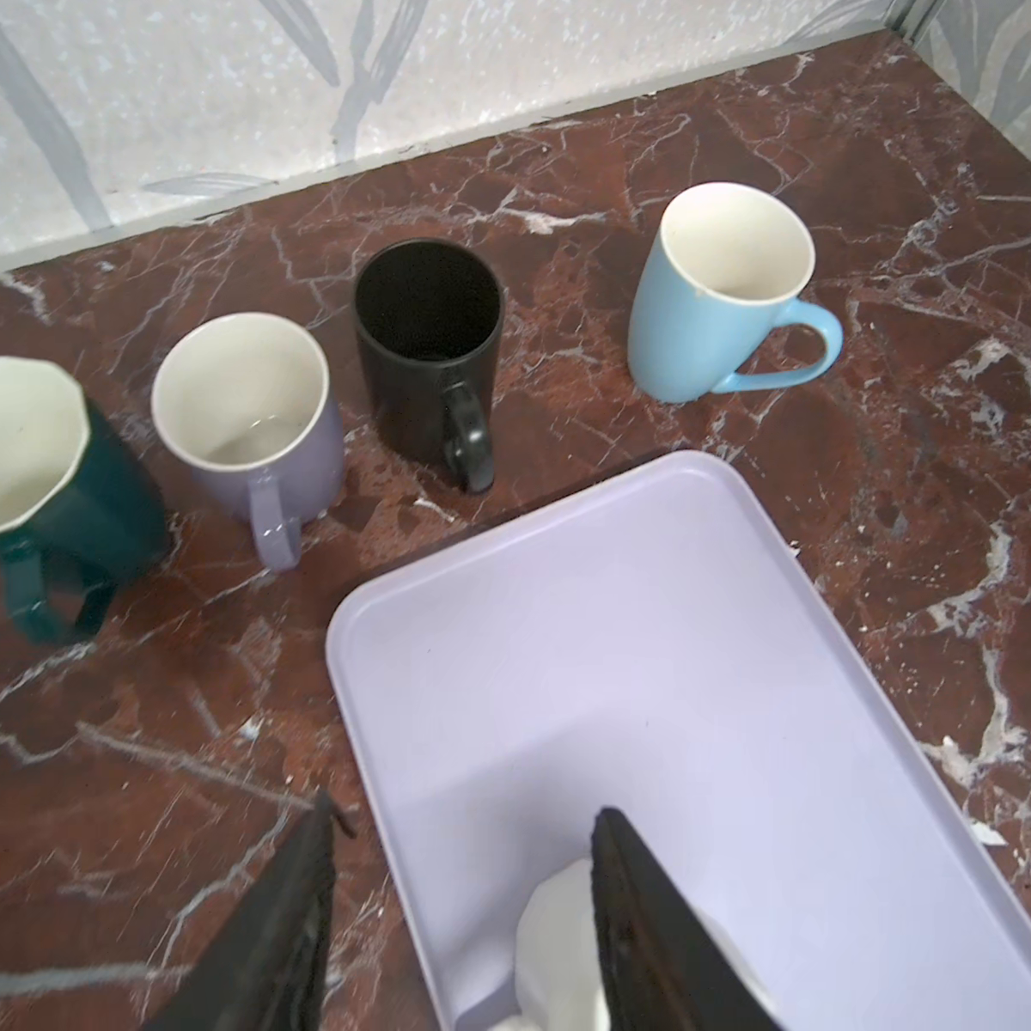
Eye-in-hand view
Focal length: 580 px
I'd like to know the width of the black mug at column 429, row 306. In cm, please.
6.9 cm
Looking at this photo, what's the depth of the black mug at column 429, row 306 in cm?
34.6 cm
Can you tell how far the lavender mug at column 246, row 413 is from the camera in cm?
35.2 cm
